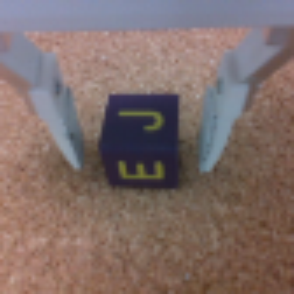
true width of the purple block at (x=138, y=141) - 0.034 m
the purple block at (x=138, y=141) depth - 0.170 m
